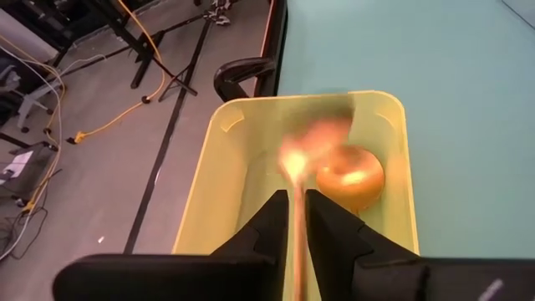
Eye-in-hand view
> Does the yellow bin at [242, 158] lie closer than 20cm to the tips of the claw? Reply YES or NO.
YES
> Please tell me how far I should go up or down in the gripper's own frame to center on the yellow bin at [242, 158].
down by 2.6cm
